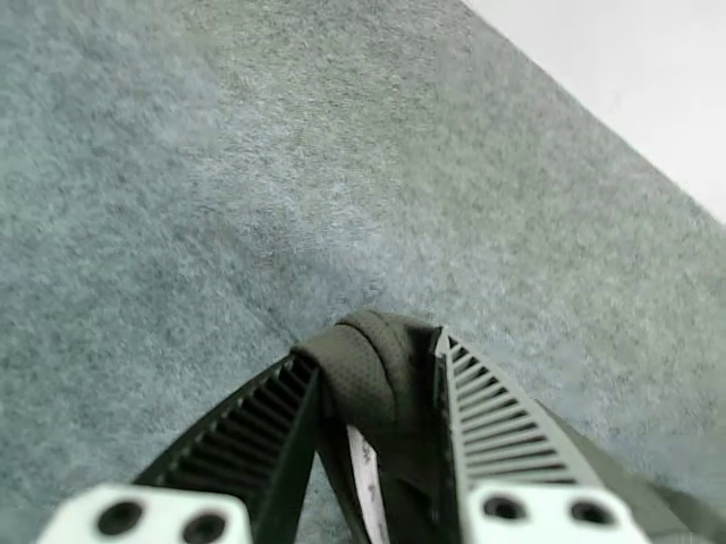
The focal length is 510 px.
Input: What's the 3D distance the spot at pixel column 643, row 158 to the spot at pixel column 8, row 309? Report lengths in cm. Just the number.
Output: 40
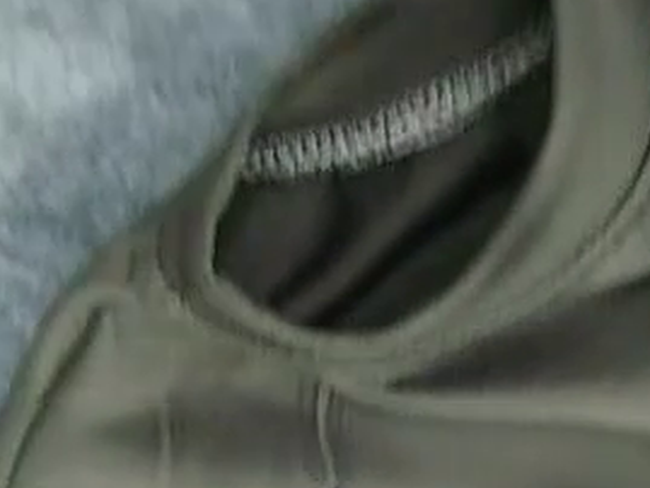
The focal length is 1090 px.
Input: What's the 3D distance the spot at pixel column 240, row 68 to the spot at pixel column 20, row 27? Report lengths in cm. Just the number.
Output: 3
